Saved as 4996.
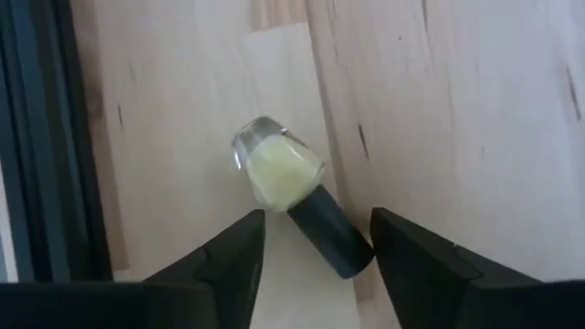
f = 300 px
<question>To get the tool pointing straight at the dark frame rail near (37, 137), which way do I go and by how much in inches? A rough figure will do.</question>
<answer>4 inches to the left, 1 inch up</answer>
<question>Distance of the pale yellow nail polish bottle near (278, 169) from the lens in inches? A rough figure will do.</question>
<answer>4 inches</answer>
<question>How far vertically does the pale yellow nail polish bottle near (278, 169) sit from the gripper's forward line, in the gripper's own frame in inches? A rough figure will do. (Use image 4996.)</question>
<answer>1 inch up</answer>
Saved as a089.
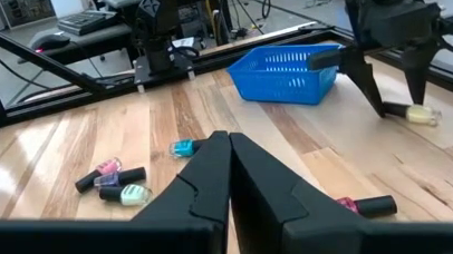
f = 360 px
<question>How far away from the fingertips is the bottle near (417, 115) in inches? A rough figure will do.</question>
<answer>16 inches</answer>
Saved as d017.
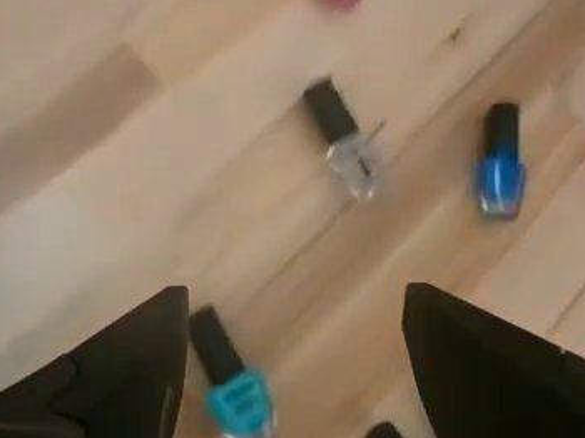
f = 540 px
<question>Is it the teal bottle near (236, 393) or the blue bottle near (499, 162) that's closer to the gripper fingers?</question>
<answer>the teal bottle</answer>
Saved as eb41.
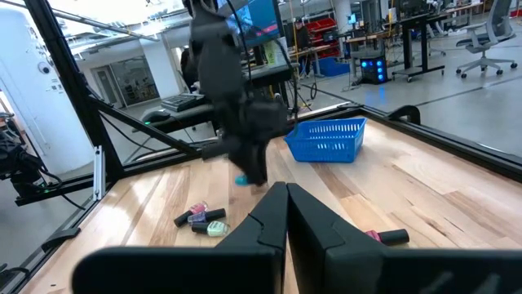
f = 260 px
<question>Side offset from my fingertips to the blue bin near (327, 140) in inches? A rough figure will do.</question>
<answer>5 inches to the right</answer>
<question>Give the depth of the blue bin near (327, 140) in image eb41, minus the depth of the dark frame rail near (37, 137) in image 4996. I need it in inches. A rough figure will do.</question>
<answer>16 inches</answer>
